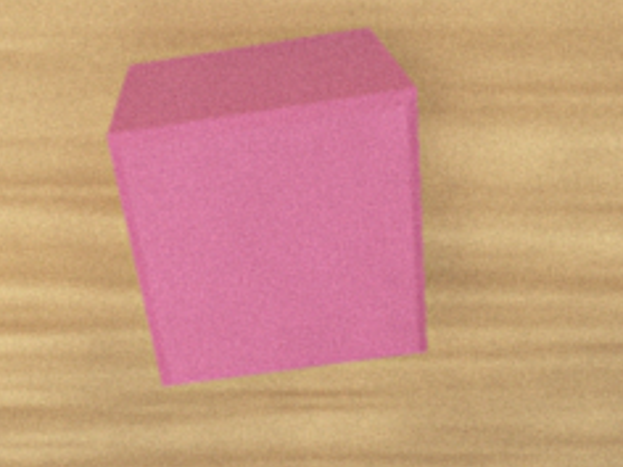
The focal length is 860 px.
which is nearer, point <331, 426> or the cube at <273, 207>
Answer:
The cube at <273, 207>.
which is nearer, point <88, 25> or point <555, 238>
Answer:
Point <88, 25>.
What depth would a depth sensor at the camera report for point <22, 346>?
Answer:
139 mm.
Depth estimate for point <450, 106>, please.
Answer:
130 mm.
